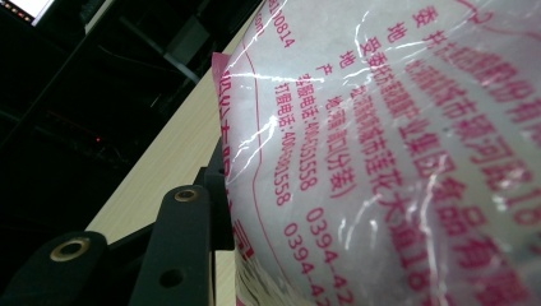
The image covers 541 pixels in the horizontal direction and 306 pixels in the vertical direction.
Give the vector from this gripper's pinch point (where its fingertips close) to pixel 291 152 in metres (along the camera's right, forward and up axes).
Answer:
(-0.004, -0.034, 0.002)

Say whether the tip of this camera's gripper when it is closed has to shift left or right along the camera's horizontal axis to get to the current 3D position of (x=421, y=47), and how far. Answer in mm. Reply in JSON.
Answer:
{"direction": "right", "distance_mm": 29}

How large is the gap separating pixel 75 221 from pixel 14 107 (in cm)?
57.4

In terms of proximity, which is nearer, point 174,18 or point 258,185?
point 258,185

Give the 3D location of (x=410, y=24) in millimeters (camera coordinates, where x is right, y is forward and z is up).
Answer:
(37, 73, 34)

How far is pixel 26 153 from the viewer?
3.811 ft

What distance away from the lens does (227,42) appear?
44.30 inches

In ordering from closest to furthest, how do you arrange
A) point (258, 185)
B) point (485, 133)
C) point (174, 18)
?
point (485, 133) → point (258, 185) → point (174, 18)

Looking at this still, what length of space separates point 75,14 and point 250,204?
5.003 ft

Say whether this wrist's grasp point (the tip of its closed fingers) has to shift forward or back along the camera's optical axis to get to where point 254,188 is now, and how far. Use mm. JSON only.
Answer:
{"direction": "back", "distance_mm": 34}

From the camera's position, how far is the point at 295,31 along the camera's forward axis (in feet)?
0.301

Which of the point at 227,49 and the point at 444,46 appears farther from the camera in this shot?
the point at 227,49

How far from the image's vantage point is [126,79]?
5.719 feet

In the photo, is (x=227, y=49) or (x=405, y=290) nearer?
(x=405, y=290)

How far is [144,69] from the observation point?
5.607 ft

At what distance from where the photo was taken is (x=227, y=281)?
25.0cm

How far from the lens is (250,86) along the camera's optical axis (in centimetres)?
9.8

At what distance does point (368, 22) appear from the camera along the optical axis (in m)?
0.079

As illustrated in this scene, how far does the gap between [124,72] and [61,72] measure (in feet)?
2.572

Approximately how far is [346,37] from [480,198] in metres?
0.058

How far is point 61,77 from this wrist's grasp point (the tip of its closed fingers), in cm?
113.3

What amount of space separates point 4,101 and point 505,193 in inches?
67.06

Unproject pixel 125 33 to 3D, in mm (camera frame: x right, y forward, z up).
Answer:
(-736, 1398, 609)

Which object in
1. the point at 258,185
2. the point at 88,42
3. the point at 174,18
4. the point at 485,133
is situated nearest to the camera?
the point at 485,133

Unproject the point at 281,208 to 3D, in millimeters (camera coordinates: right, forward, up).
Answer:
(3, 67, -13)

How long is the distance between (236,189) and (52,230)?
1508mm

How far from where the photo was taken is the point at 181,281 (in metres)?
0.054
